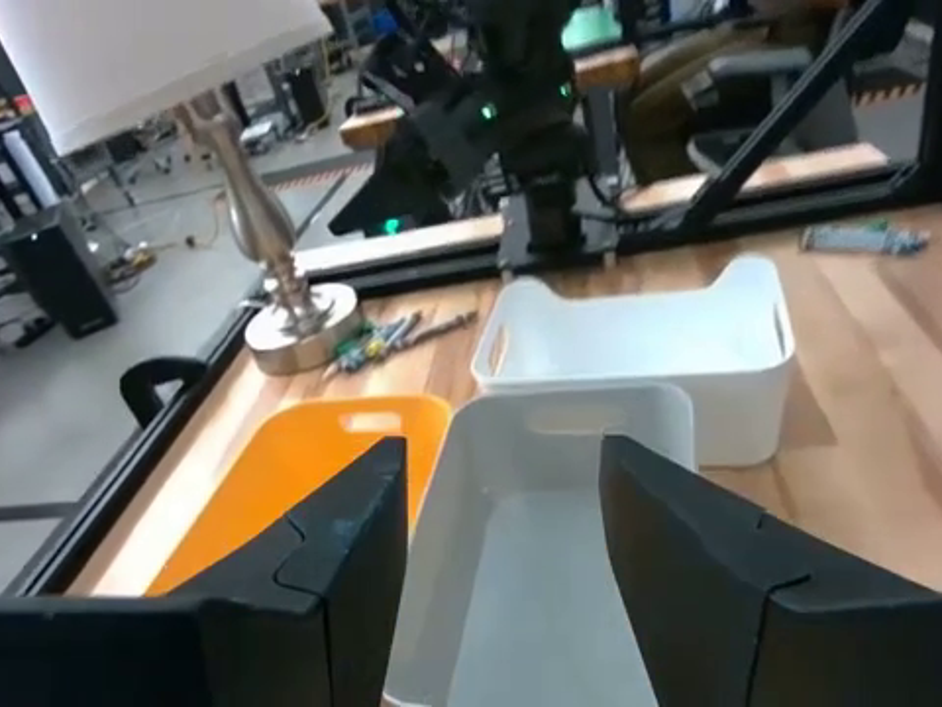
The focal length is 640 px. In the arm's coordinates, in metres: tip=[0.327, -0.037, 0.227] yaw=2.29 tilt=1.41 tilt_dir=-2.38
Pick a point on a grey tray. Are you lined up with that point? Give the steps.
Grey tray: pixel (536, 531)
Where the gripper would land if lowered straight down: below the picture
Error right in the picture ≈ -0.013 m
Error up in the picture ≈ 0.208 m
Picture right, in the arm's axes = (cos(yaw), sin(yaw)) = (cos(2.29), sin(2.29)) = (-0.659, 0.752)
Picture up, in the arm's axes = (-sin(yaw), cos(yaw)) = (-0.752, -0.659)
Move = error right · picture right + error up · picture up = -0.013 · (-0.659, 0.752) + 0.208 · (-0.752, -0.659) = (-0.148, -0.147) m
New position = tip + move = (0.327, -0.037) + (-0.148, -0.147) = (0.179, -0.184) m
Distance to move = √((-0.148)² + (-0.147)²) = 0.209 m
Lined up (within 0.02 m)? 0.209 ≥ 0.02, so no
